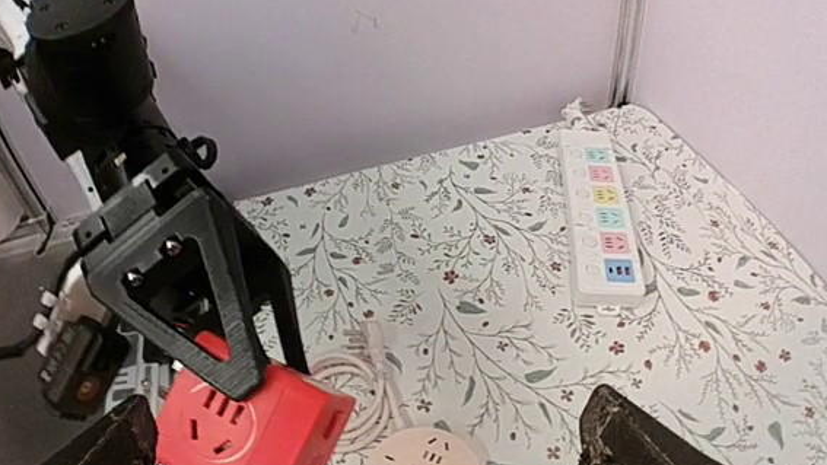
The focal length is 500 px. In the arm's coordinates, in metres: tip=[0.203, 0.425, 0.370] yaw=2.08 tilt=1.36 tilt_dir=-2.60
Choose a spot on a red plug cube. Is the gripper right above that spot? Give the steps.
Red plug cube: at (258, 452)
Where the gripper would land: below the image
Gap right in the image ≈ -0.052 m
Gap up in the image ≈ 0.022 m
Image right, in the arm's axes = (cos(yaw), sin(yaw)) = (cos(2.08), sin(2.08)) = (-0.487, 0.873)
Image up, in the arm's axes = (-sin(yaw), cos(yaw)) = (-0.873, -0.487)
Move = gap right · image right + gap up · image up = -0.052 · (-0.487, 0.873) + 0.022 · (-0.873, -0.487) = (0.006, -0.056) m
Goal = tip + move = (0.203, 0.425) + (0.006, -0.056) = (0.209, 0.369) m
Distance to move = √(0.006² + (-0.056)²) = 0.056 m
Lined up (within 0.02 m)? 0.056 ≥ 0.02, so no
